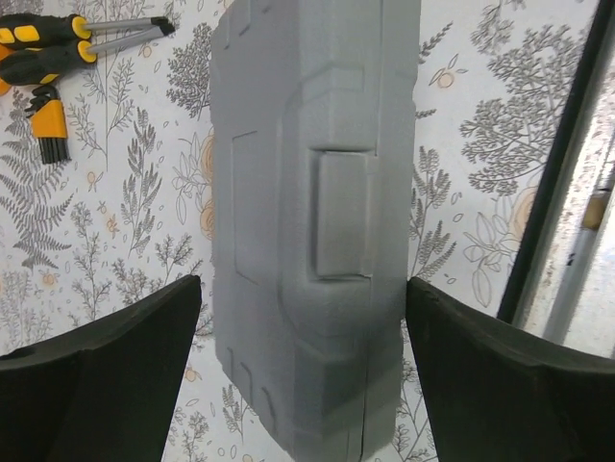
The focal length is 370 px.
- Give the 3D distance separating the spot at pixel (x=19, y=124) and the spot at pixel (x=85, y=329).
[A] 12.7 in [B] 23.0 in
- [A]
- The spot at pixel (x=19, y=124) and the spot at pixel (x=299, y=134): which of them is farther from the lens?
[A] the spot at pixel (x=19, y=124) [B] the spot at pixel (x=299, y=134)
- [A]
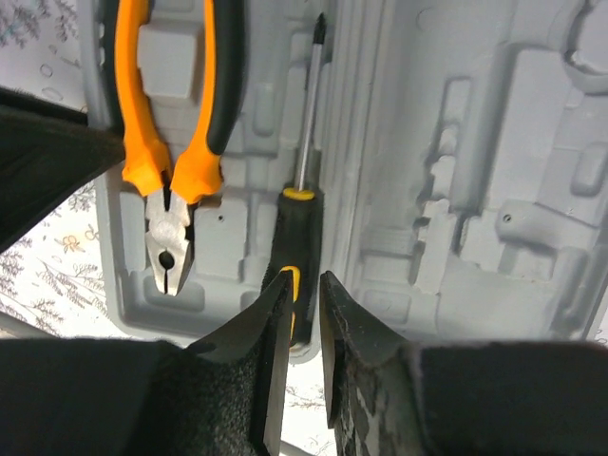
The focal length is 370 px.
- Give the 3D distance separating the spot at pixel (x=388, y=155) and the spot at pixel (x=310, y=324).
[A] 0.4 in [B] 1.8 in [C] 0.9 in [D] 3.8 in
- [D]
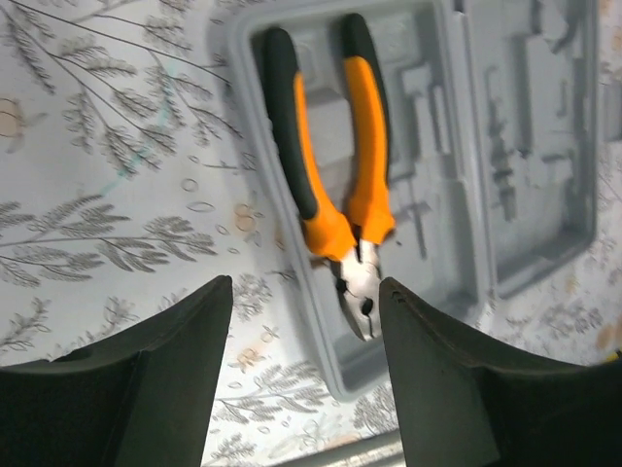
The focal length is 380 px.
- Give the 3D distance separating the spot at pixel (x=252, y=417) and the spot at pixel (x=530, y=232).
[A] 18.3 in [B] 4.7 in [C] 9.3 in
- [C]
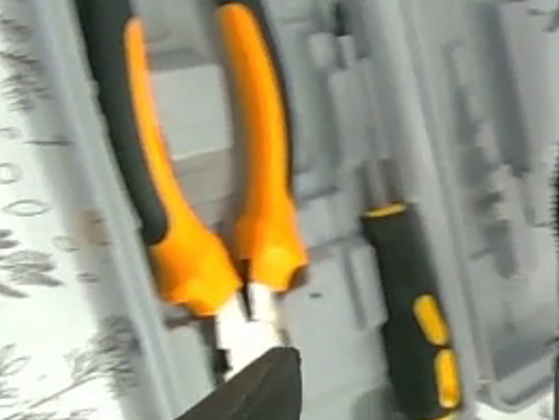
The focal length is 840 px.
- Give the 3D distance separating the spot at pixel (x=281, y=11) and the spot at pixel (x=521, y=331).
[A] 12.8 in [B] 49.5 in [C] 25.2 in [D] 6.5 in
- [D]
